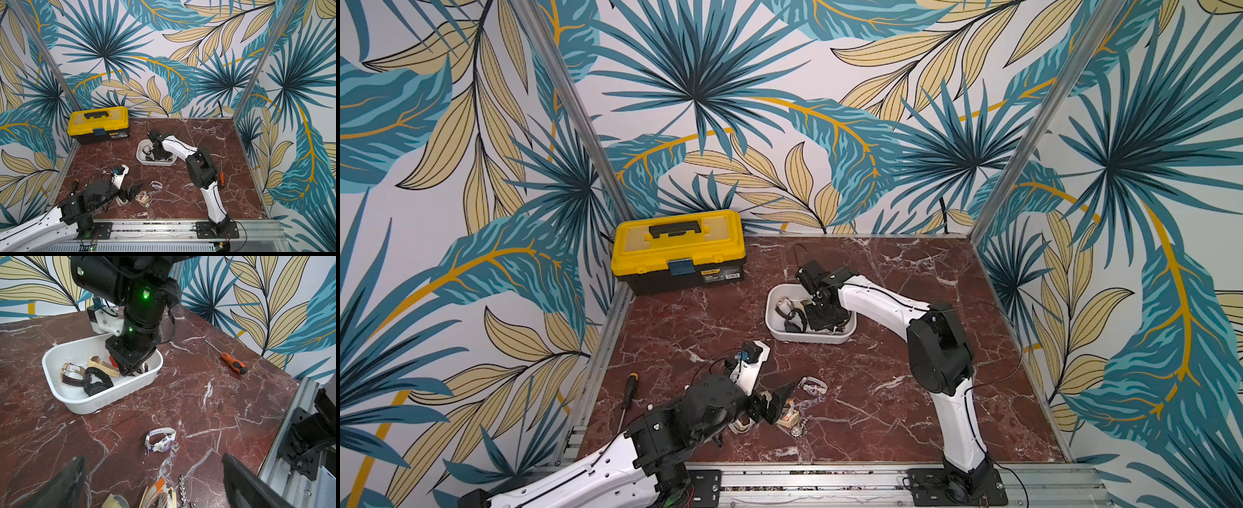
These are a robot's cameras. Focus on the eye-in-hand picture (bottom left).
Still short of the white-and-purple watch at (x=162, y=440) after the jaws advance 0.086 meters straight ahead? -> Yes
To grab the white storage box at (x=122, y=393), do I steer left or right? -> Left
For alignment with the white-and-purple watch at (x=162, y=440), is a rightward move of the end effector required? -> Yes
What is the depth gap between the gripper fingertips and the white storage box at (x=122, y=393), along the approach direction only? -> 20.8 centimeters
